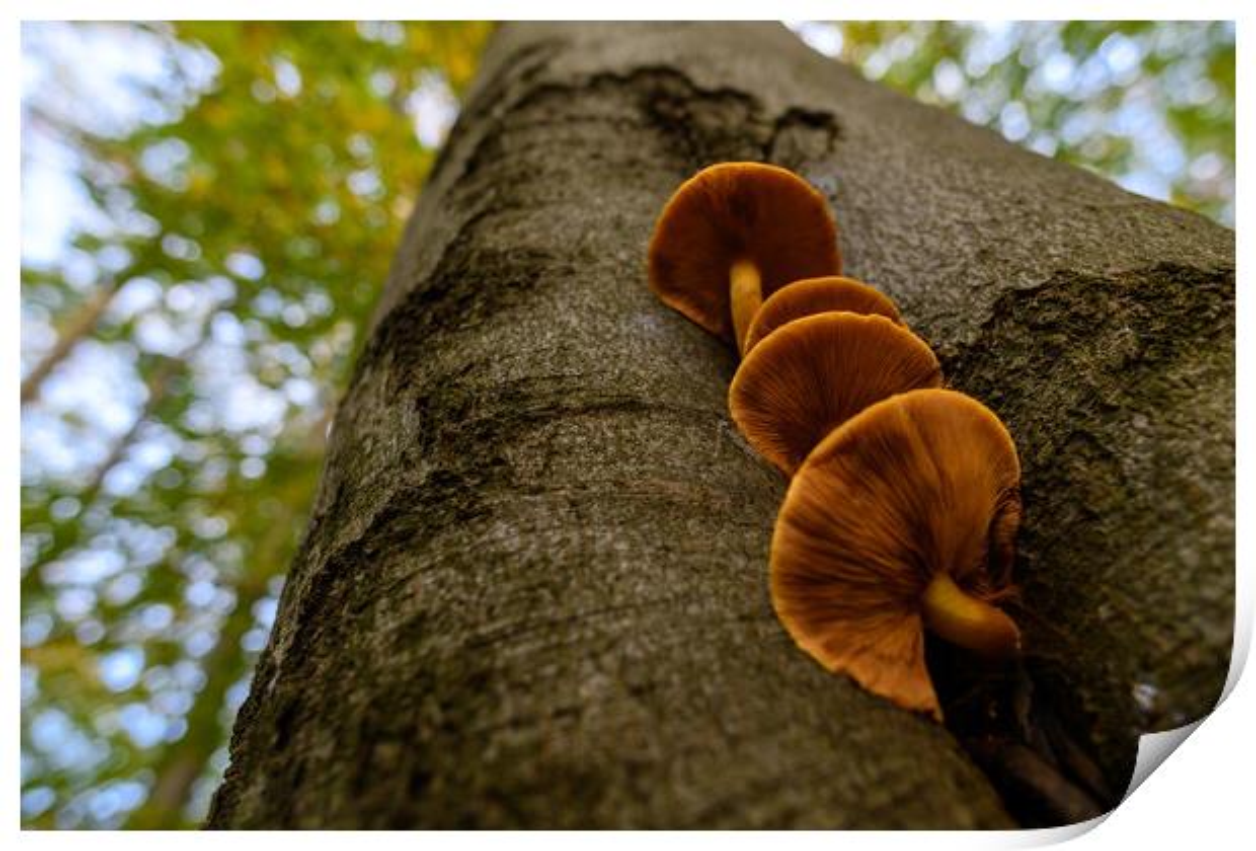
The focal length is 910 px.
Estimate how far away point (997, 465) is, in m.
0.218
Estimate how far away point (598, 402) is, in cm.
26.5
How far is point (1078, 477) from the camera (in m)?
0.214
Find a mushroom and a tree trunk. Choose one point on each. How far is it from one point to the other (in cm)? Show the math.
Mushroom: pixel (902, 542), depth ≈ 22.0 cm
Tree trunk: pixel (655, 517), depth ≈ 22.9 cm
Offset in the image plane ≈ 6.0 cm
Depth offset = 22.9 - 22.0 = 0.9 cm
Straight-line distance = √(offset in the image plane² + depth offset²) = √(6.0² + 0.9²) = 6.1 cm
